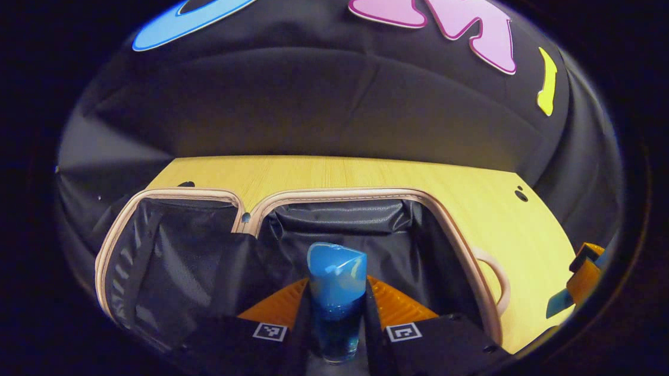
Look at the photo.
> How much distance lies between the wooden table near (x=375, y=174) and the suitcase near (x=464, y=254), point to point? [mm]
Around 260 mm, point to point.
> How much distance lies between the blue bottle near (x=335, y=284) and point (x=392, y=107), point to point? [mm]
Around 316 mm, point to point.
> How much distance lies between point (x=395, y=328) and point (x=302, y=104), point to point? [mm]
Around 333 mm, point to point.
